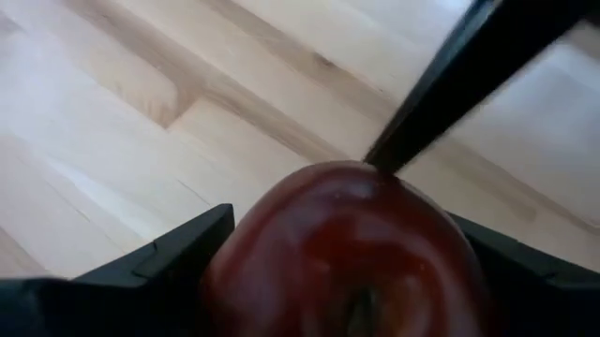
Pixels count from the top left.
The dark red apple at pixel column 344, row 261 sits 46 mm from the gripper's fingertips.
